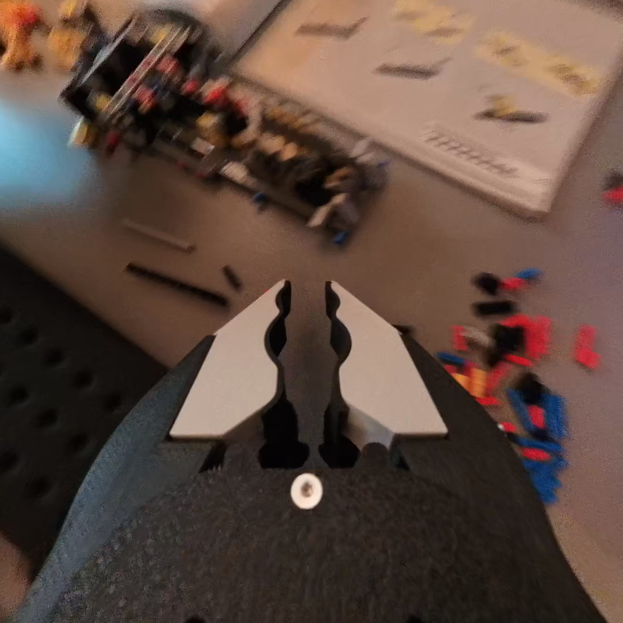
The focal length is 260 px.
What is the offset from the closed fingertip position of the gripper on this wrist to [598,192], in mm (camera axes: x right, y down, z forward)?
(203, -69, 32)

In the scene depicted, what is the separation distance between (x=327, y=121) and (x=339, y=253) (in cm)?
10.9

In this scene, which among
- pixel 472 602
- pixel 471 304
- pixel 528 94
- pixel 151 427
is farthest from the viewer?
pixel 528 94

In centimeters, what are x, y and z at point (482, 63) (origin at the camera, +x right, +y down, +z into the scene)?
(13.4, -19.5, 20.6)

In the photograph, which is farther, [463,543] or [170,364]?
[170,364]

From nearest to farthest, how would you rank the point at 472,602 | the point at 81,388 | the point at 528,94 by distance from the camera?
the point at 472,602 → the point at 81,388 → the point at 528,94

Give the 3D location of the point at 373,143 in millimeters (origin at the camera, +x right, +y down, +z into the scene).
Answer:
(47, -126, 197)

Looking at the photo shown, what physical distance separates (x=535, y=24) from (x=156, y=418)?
371 millimetres

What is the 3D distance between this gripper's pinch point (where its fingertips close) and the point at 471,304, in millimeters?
108

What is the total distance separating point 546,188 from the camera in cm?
18.3

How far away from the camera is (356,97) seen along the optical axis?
202mm

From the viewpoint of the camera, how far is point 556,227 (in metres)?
0.180

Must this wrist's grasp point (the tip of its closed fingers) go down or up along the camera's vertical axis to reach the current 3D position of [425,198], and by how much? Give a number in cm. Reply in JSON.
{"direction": "up", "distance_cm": 6.6}

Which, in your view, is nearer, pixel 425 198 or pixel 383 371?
pixel 383 371

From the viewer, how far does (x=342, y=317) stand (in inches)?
4.09

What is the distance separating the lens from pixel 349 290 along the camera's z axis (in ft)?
0.576

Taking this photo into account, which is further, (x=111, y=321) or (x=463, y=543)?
(x=111, y=321)

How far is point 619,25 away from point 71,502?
1.622ft

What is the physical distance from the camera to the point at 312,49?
21.1 cm

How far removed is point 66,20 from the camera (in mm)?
220

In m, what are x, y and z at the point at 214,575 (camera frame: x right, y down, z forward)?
(-0.015, 0.041, 0.040)

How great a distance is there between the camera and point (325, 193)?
0.572ft

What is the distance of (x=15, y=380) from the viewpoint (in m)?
0.145

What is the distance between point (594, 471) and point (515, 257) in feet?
0.437

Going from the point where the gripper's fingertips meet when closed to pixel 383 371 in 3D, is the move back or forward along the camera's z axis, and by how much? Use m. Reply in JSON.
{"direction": "back", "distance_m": 0.072}

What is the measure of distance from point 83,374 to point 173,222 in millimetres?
112

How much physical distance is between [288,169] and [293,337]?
4.47 inches
